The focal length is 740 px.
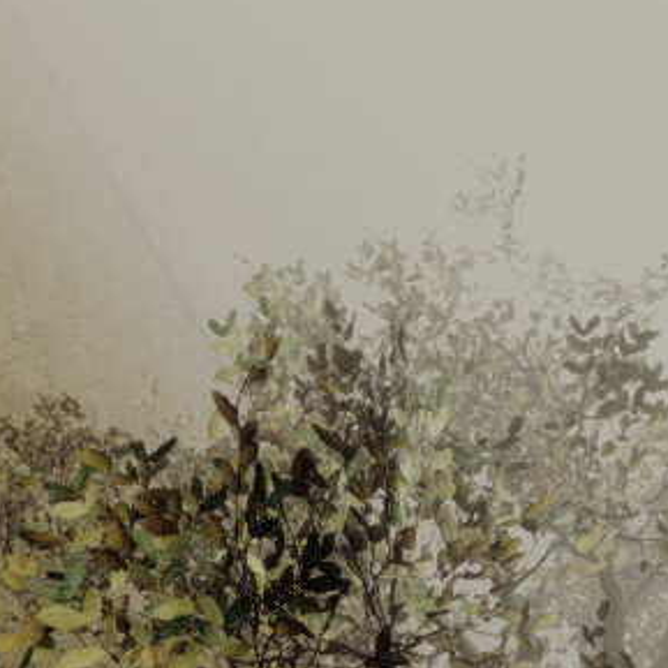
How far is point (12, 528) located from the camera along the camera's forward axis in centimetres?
811

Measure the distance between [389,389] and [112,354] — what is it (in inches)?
641

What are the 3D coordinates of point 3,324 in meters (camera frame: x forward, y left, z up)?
(13.69, 5.82, 0.04)

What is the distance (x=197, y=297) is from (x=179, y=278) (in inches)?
85.7

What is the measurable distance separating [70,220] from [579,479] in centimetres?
2006

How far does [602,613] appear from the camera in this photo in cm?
501

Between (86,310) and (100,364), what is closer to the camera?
(100,364)

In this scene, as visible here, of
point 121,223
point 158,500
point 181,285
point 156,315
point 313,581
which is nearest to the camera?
point 313,581

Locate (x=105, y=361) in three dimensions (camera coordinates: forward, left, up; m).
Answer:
(18.90, 5.64, -0.85)

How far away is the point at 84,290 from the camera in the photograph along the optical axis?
66.5 ft

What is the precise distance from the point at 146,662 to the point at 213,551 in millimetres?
1567

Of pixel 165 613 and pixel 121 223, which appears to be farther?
pixel 121 223

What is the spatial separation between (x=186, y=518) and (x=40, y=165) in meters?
24.0

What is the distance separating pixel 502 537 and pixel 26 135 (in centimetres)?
2470

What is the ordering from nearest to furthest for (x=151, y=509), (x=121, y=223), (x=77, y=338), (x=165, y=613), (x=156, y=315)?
(x=165, y=613), (x=151, y=509), (x=77, y=338), (x=156, y=315), (x=121, y=223)

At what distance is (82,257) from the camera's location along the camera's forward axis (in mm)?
22606

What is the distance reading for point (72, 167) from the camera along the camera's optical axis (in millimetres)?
31111

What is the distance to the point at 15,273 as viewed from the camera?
17.0 m

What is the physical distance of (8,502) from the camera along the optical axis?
820 cm

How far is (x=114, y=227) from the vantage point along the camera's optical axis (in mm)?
31238

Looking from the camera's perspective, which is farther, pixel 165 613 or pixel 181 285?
pixel 181 285

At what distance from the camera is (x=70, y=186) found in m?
29.0

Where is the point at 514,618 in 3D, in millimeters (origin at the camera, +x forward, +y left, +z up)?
(4207, -1090, -1728)
